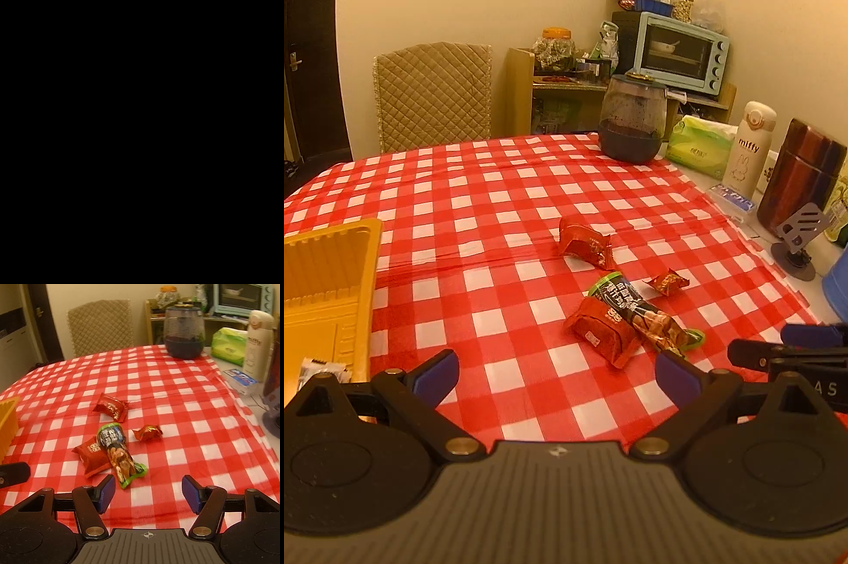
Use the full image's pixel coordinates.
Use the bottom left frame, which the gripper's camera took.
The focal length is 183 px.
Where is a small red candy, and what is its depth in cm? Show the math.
Pixel: (147, 433)
Endpoints: (134, 436), (161, 429)
Size in pixels = √((161 - 134)² + (436 - 429)²) = 28 px
True size ≈ 4.3 cm
Depth = focal length × true size / size in pixels = 183 × 4.3 / 28 = 28.1 cm
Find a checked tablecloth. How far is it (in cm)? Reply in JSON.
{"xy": [197, 402], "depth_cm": 34.6}
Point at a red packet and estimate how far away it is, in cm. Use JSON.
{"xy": [92, 455], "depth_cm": 25.3}
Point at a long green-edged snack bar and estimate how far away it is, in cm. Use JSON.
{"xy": [119, 453], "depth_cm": 24.4}
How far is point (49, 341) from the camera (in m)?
2.610
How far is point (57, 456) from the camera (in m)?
0.283
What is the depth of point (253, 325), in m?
0.312
